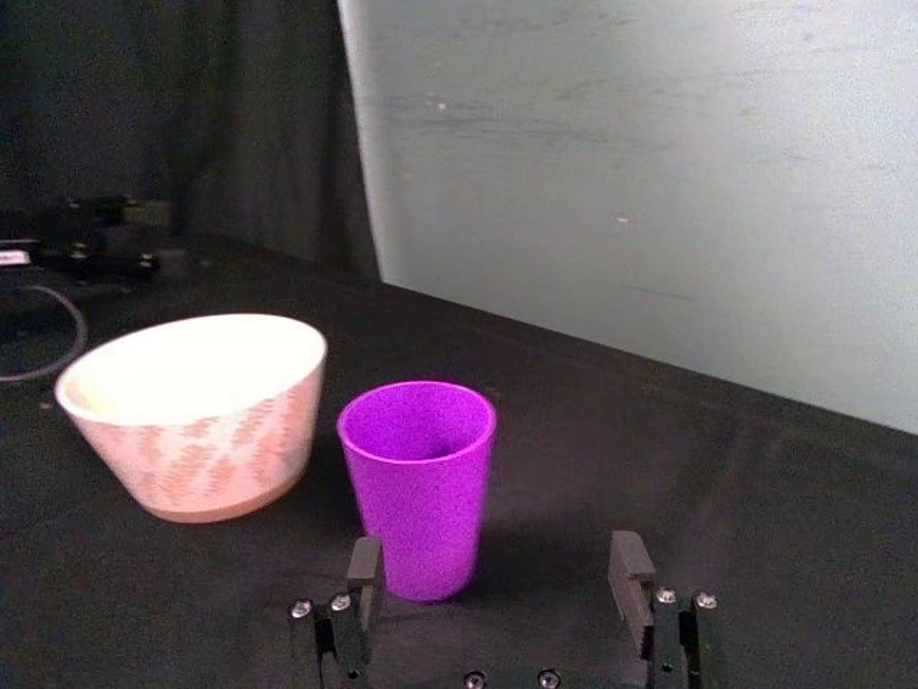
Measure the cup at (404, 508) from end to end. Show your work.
Actual span ≈ 9.5 cm
Edges: (392, 591), (423, 381)
Span in the image = √((423 − 392)² + (591 − 381)²) = 212 px
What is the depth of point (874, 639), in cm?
23.8
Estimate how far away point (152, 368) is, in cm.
34.2
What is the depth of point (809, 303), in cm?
64.1
